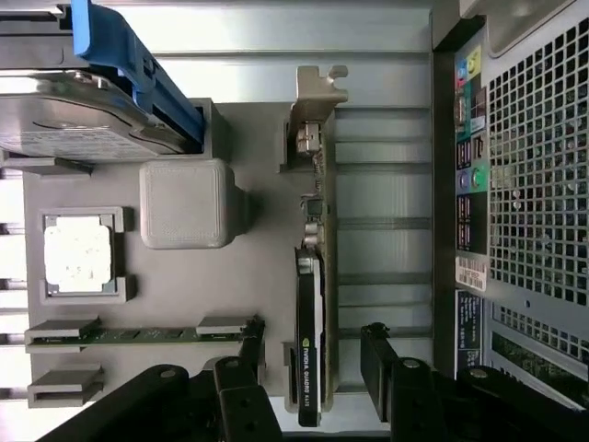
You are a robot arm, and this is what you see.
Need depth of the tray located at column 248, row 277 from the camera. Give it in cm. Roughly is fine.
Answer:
26 cm.
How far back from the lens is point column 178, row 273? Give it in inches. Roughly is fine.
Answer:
10 in.
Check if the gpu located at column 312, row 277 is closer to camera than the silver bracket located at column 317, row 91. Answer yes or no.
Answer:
No.
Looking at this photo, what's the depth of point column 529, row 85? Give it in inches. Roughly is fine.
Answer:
7 in.
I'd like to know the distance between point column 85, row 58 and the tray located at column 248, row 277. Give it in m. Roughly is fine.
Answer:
0.18 m.
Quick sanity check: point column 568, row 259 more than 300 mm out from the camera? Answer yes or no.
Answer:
No.
